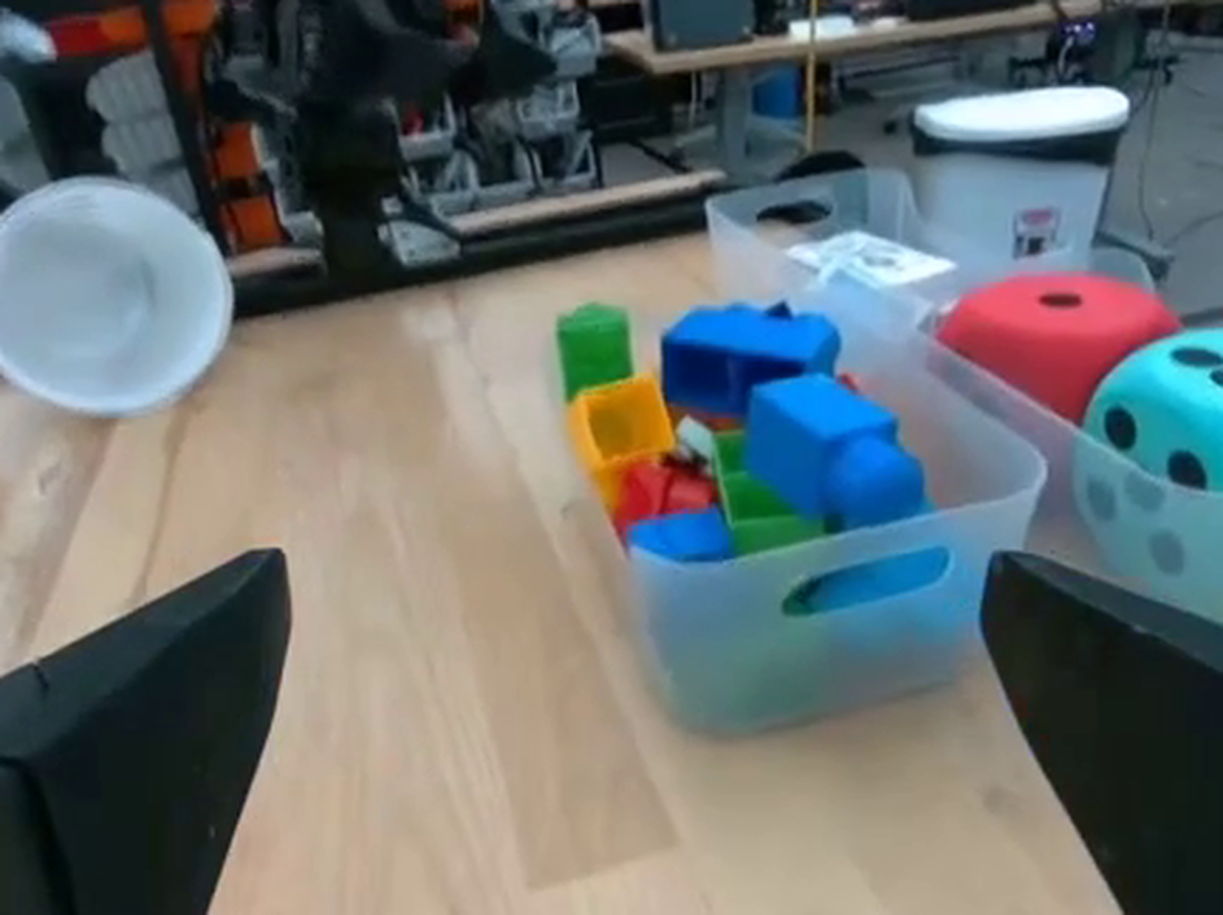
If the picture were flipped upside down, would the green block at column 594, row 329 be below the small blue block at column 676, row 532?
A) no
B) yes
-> B
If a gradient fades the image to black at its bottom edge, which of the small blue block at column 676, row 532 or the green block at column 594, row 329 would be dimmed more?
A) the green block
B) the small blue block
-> B
